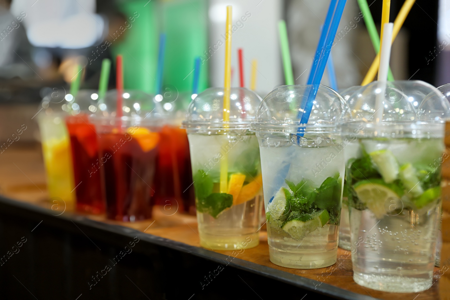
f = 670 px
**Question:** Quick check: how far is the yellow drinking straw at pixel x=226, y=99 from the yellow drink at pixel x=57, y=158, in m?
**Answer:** approx. 0.355 m

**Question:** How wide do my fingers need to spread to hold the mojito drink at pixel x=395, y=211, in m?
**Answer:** approx. 0.079 m

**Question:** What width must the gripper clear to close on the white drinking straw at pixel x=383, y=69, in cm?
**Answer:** approx. 0.8 cm

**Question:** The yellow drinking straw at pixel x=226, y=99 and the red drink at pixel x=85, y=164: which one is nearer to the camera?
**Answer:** the yellow drinking straw

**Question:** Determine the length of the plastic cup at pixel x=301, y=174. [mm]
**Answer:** approx. 176 mm

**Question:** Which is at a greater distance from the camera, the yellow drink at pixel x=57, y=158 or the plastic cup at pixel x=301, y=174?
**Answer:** the yellow drink

